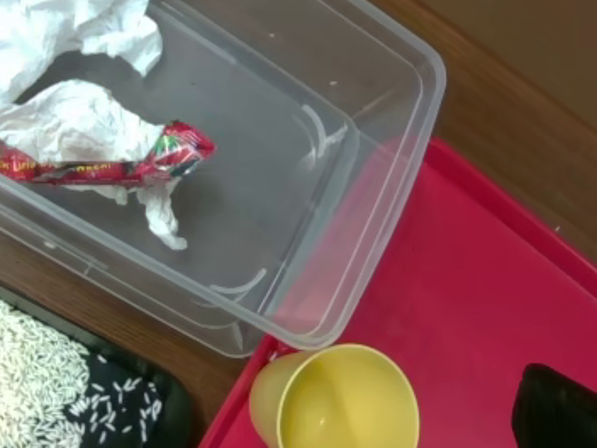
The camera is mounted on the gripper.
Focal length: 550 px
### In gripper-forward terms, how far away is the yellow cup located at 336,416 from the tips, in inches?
Along the gripper's pointing direction, the yellow cup located at 336,416 lies ahead of the fingertips by 6.3 inches.

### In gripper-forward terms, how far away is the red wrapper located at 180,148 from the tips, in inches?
Along the gripper's pointing direction, the red wrapper located at 180,148 lies ahead of the fingertips by 8.4 inches.

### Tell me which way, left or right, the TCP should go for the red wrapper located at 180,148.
The lateral correction needed for the red wrapper located at 180,148 is to the left.

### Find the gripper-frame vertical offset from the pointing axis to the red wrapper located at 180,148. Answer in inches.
The TCP, moving up or down in the end effector's frame to center on the red wrapper located at 180,148, needs to go 1.4 inches down.

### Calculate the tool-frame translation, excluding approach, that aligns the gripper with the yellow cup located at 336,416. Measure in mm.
Aligning the claw with the yellow cup located at 336,416 in gripper coordinates takes 50 millimeters right and 182 millimeters down.

